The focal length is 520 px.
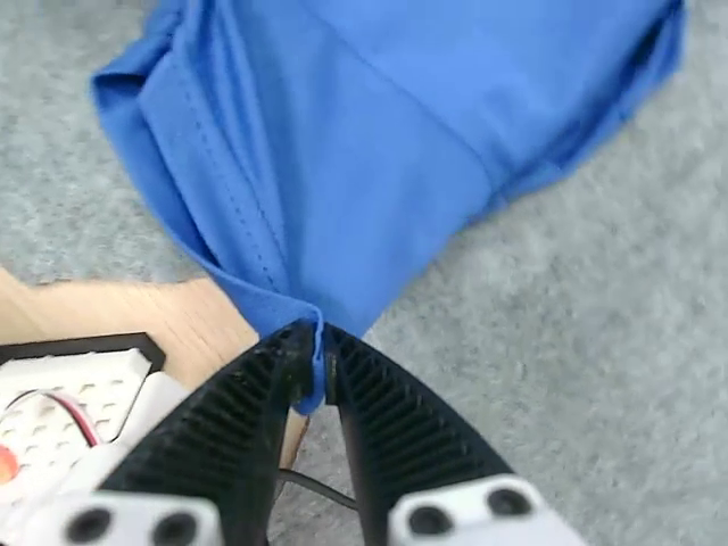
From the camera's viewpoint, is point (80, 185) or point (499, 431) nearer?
point (80, 185)

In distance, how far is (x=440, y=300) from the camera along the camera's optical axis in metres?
0.217

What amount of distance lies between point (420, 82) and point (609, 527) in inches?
9.27

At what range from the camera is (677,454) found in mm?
252

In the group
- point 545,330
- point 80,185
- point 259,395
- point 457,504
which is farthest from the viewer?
point 545,330

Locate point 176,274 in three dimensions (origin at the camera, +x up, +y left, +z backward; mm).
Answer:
(-4, 70, -200)

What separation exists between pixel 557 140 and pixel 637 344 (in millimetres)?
100

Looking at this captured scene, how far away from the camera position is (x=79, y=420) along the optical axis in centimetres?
18.5

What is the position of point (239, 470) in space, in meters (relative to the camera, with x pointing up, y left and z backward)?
(-0.034, 0.020, -0.087)

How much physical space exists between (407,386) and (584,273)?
0.143 meters

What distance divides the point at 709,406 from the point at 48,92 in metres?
0.307

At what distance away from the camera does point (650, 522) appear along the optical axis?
0.264 metres

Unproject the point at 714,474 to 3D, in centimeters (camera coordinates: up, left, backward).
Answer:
(-10.5, -17.9, -25.8)

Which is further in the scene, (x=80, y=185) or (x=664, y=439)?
(x=664, y=439)

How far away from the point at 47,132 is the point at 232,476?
0.153 m

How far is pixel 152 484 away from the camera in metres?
0.082

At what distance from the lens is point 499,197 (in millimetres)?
206

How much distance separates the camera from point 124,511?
0.238 ft

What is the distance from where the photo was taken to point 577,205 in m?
0.210

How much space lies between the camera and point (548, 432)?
9.48 inches

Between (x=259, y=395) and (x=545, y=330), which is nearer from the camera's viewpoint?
(x=259, y=395)

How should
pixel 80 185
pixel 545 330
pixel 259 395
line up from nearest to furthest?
pixel 259 395, pixel 80 185, pixel 545 330
